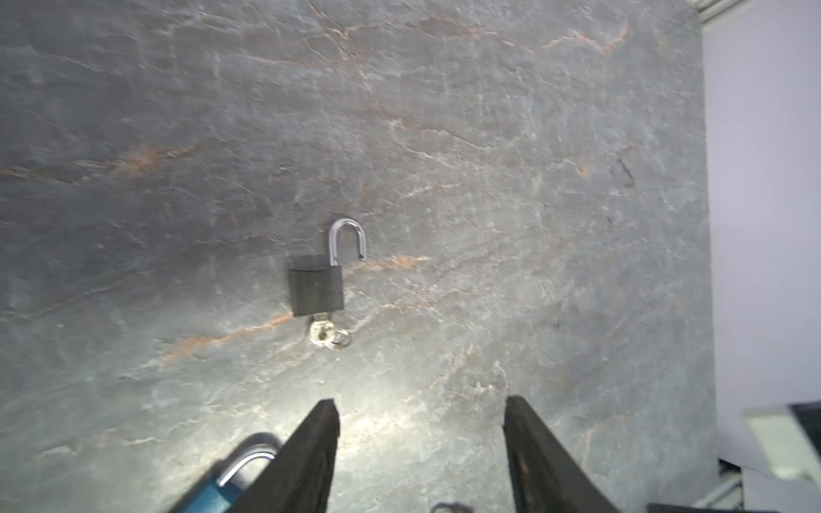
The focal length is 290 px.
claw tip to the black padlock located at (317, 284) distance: 11.5 cm
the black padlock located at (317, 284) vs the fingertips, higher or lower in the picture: higher
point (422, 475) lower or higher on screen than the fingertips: lower
